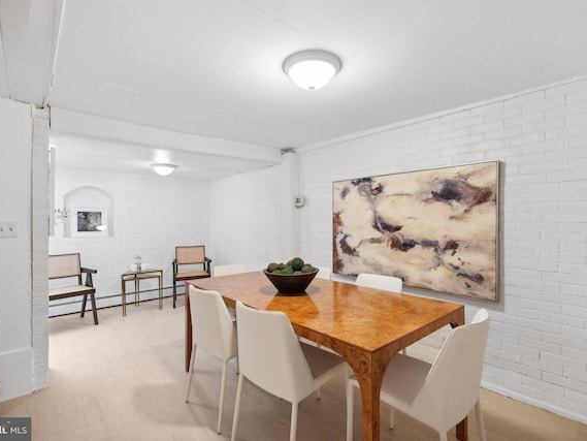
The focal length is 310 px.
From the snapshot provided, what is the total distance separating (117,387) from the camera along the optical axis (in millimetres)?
2446

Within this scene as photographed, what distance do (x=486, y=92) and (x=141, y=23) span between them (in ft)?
7.72

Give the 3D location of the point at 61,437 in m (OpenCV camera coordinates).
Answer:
(-1.42, 1.32, 1.88)

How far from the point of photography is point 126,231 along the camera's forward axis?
507 centimetres

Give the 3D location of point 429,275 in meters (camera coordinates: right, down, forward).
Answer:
(1.22, 0.49, 2.79)

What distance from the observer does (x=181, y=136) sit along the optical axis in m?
3.32

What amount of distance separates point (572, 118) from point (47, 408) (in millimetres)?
4153

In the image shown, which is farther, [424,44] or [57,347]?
[57,347]

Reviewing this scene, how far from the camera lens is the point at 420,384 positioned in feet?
5.28

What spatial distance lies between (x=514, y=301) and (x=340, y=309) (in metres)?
1.48

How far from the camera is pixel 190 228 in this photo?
5.81 metres

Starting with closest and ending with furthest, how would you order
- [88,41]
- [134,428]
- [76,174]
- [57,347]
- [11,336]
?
[88,41] → [134,428] → [11,336] → [57,347] → [76,174]

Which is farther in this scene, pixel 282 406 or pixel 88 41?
pixel 282 406

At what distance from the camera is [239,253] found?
527 centimetres

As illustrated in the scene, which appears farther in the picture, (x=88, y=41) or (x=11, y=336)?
(x=11, y=336)

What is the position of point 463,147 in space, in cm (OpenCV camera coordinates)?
(144, -62, 264)

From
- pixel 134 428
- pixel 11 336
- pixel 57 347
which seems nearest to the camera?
pixel 134 428

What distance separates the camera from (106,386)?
2461mm

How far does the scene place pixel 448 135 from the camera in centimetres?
274

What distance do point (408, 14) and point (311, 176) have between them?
2577 millimetres

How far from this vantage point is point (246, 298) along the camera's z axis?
2117 millimetres

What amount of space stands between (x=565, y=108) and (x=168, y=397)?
138 inches

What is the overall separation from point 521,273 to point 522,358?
25.1 inches
